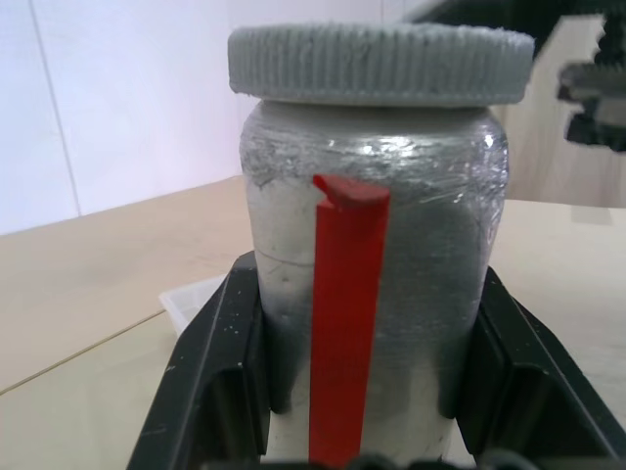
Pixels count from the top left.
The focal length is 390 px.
### If I'm looking through this camera, how far away is the surface at (277, 113)?
6.2 cm

### What's the camera depth reading for the surface at (278, 352)?
7.0 cm

### From the camera, how far is the surface at (242, 289)?
7.3 cm

### Distance from camera: which is greater, the surface at (118, 361) or the surface at (283, 416)?
The surface at (118, 361)

### What's the depth of the surface at (249, 92) in this frame?
6.1 cm

